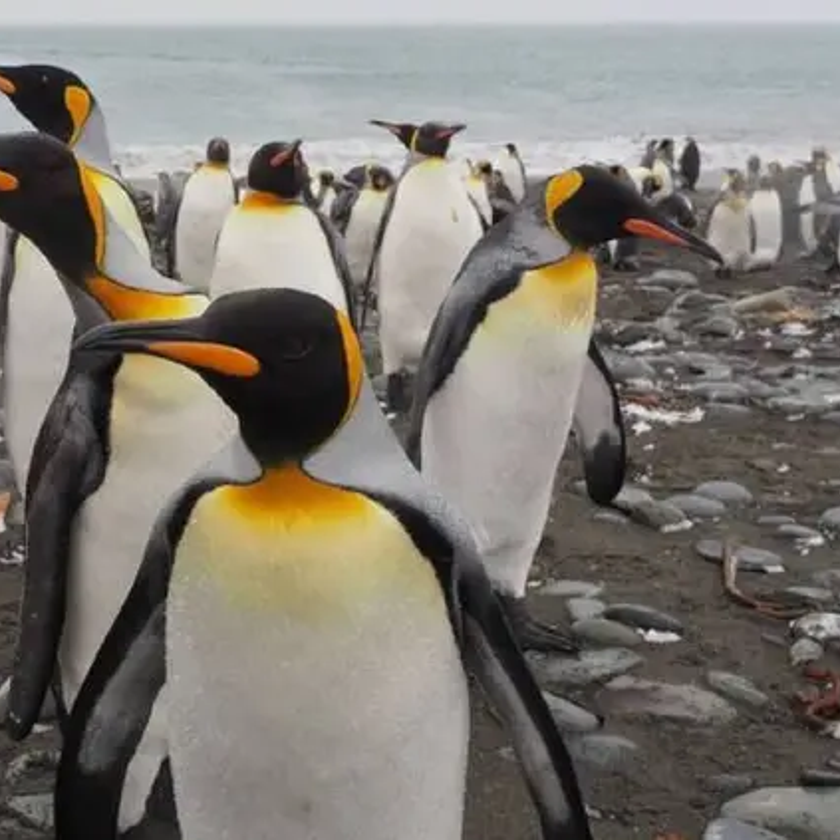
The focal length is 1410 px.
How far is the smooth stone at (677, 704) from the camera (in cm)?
345.3
